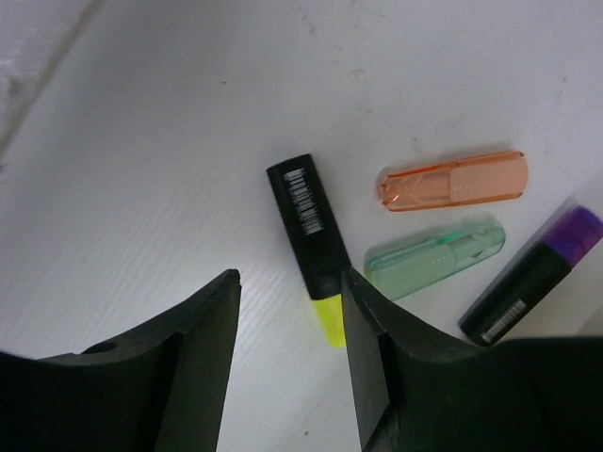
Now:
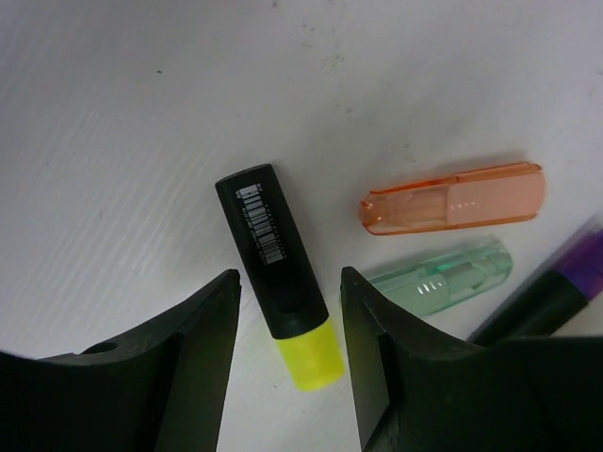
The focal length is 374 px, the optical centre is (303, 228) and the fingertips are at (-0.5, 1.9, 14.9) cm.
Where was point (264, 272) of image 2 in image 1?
[305, 241]
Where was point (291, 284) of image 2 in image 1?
[327, 251]
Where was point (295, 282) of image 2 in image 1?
[330, 250]
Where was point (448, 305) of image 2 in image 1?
[455, 271]
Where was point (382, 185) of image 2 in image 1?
[397, 170]
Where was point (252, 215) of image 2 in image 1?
[297, 193]
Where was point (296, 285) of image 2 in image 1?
[331, 252]
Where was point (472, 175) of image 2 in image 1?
[469, 161]
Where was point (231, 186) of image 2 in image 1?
[280, 171]
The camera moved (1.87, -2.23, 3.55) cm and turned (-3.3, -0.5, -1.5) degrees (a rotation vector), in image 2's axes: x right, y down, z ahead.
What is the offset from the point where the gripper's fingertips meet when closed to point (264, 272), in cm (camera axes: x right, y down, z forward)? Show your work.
In image 1: (305, 241)
Lens distortion: small
Corrected for the turn = (305, 241) rotated by (3.3, 0.5, 1.5) degrees = (308, 220)
Shift in y = 220 - 272 = -52 px
Pixels from centre = 220 - 228 = -8 px
Depth = (focal length * move down - pixels from centre * move ahead) / shift = (374 * (-2.23) - (-8) * 3.55) / (-52) = (-834.02 - (-28.4)) / (-52) = -805.62 / (-52) = 15.5 cm
Right of the camera = (x - centre x) * depth / focal length = (264 - 303) * 15.5 / 374 = -1.6 cm
Down from the camera = (y - centre y) * depth / focal length = (272 - 228) * 15.5 / 374 = 1.8 cm
From the fingertips = (right, down, depth) - fingertips = (-1.6, 1.8, 15.5) - (-0.5, 1.9, 14.9) = (-1.1, -0.1, 0.6) cm
Between the fingers? yes
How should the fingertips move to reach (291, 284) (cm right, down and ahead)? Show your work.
In image 1: (327, 251)
Lens distortion: small
Corrected for the turn = (327, 251) rotated by (3.3, 0.5, 1.5) degrees = (330, 230)
Shift in y = 230 - 284 = -54 px
Pixels from centre = 230 - 228 = 2 px
Depth = (focal length * move down - pixels from centre * move ahead) / shift = (374 * (-2.23) - 2 * 3.55) / (-54) = (-834.02 - 7.1) / (-54) = -841.12 / (-54) = 15.6 cm
Right of the camera = (x - centre x) * depth / focal length = (291 - 303) * 15.6 / 374 = -0.5 cm
Down from the camera = (y - centre y) * depth / focal length = (284 - 228) * 15.6 / 374 = 2.3 cm
From the fingertips = (right, down, depth) - fingertips = (-0.5, 2.3, 15.6) - (-0.5, 1.9, 14.9) = (0.0, 0.4, 0.7) cm
Between the fingers? yes
